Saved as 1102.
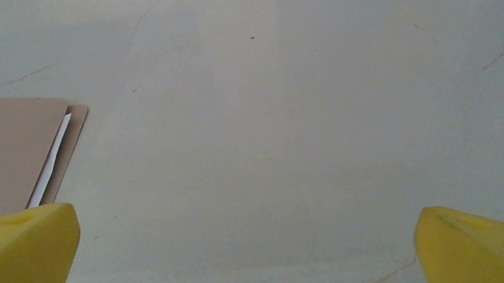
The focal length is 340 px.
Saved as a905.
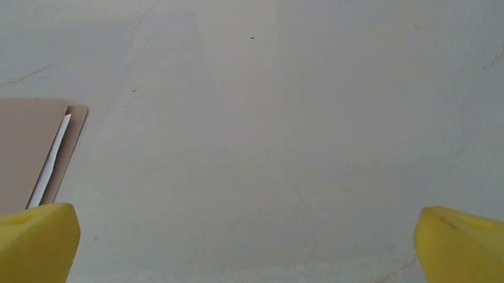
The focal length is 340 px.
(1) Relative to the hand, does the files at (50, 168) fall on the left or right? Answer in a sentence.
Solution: Relative to the gripper, the files at (50, 168) is on the left.
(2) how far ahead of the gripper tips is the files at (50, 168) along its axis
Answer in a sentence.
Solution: In the gripper's forward direction, the gap from the tips to the files at (50, 168) measures 8.8 cm.
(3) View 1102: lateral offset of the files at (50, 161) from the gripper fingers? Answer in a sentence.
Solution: Seen from the wrist camera, the files at (50, 161) is offset from the fingertips by 11.6 cm to the left.
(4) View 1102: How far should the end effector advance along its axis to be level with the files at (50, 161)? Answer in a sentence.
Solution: Looking down the gripper's axis, the fingertips are behind the files at (50, 161) by 9.3 cm.
